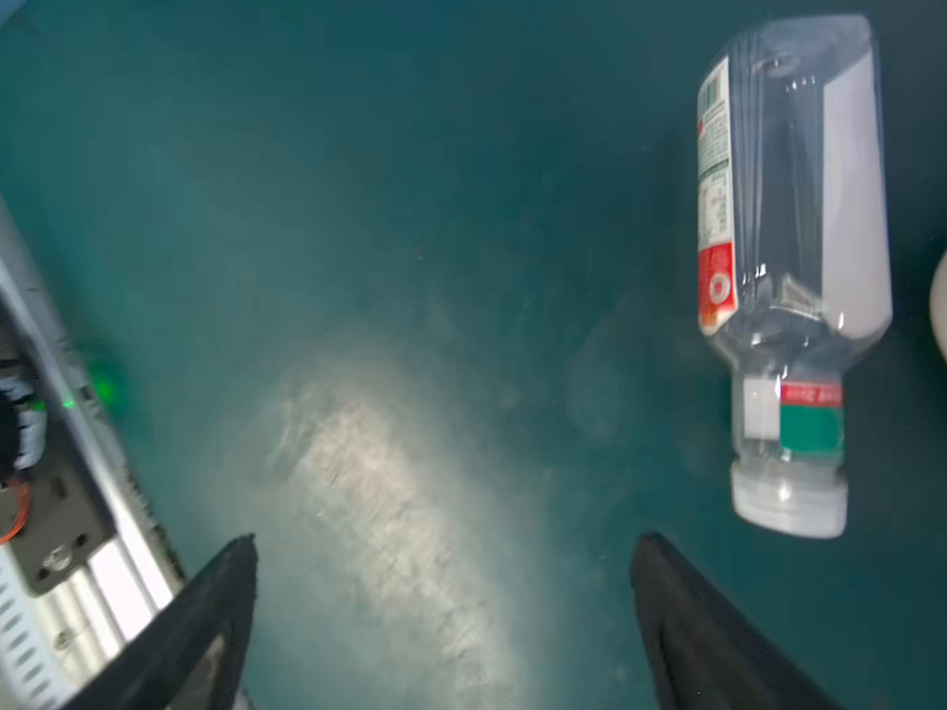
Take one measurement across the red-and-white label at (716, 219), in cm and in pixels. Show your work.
Actual size ~ 11.1 cm
Opposite edges: (715, 67), (717, 328)
Size in the image = sqrt((717 - 715)**2 + (328 - 67)**2) = 261 px
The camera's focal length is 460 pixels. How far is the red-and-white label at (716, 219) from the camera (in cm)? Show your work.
Distance = focal length * actual size / size in the image = 460 * 11.1 / 261 = 19.6 cm
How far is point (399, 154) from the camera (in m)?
0.28
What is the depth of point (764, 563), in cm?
23.0
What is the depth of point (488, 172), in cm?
27.1
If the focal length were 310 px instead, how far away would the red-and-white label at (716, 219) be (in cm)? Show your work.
Distance = focal length * actual size / size in the image = 310 * 11.1 / 261 = 13.2 cm
